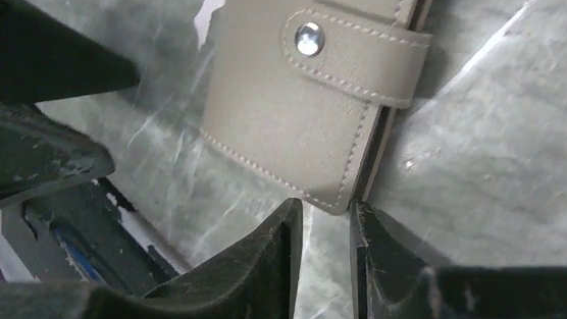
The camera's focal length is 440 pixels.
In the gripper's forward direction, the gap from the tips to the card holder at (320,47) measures 2.7 cm.
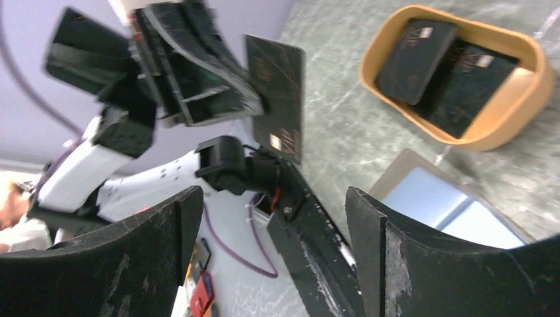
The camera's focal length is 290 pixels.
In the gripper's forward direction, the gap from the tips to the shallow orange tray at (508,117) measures 8.4 cm.
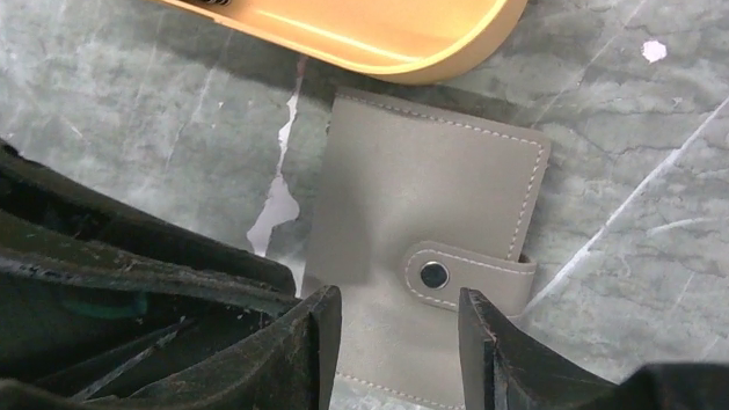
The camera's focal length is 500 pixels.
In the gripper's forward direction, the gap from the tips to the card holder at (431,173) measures 4.4 cm.
